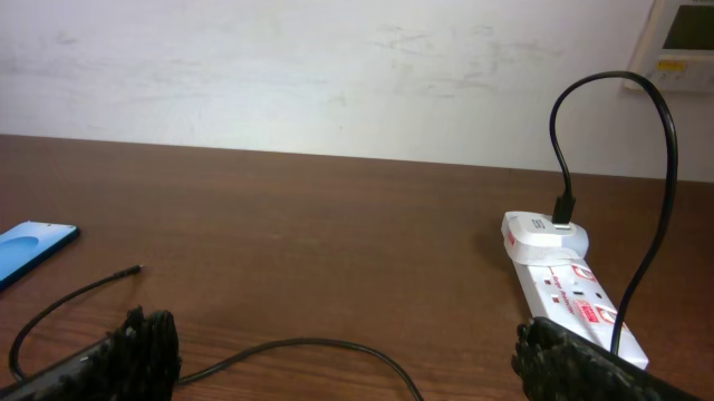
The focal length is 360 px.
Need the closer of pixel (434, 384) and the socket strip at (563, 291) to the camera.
Pixel (434, 384)
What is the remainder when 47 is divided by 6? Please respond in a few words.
The remainder is five.
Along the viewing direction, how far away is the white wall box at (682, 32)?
18.7 in
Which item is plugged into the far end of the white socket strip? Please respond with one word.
Charger
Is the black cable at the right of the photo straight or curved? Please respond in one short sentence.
The cable is curved into an arch.
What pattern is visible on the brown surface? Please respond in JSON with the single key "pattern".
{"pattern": "wood grain"}
